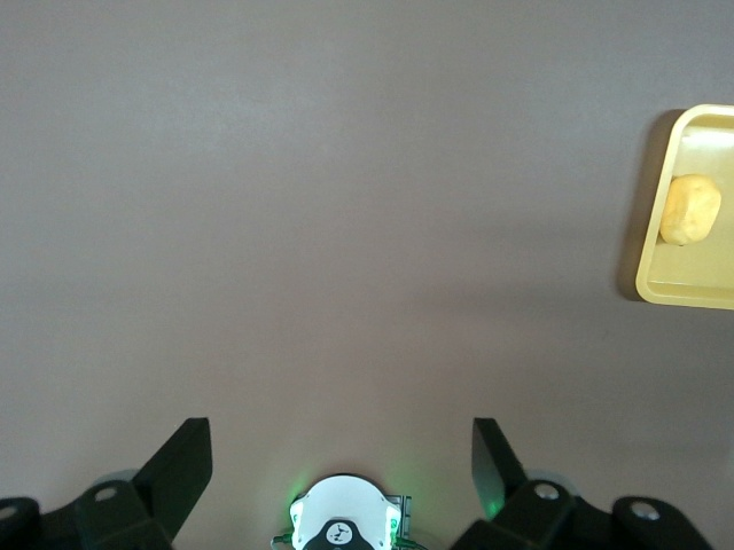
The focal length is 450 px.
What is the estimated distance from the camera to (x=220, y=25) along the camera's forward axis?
0.573 meters

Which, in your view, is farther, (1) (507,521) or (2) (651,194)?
(2) (651,194)

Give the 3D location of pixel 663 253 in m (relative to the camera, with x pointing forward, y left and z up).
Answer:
(0.621, -0.413, 0.037)

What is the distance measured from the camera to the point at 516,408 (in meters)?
0.687

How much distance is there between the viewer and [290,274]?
65.3cm

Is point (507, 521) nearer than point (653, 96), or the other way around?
point (507, 521)

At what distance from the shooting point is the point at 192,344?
27.16 inches

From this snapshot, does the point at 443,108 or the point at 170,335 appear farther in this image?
the point at 170,335

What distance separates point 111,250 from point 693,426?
92.4 centimetres

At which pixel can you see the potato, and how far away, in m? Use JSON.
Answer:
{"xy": [690, 210], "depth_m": 0.587}

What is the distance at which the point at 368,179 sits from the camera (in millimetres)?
614

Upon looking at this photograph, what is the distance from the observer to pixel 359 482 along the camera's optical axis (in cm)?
72.7

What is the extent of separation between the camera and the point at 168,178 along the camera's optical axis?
62.7 cm

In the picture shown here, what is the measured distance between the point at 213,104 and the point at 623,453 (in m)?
0.802

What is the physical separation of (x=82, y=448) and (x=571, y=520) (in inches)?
34.49

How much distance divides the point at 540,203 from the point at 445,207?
13.1cm

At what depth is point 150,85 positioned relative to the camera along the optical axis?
595 millimetres

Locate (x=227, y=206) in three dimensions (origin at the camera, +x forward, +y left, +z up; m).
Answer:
(0.633, 0.204, 0.104)
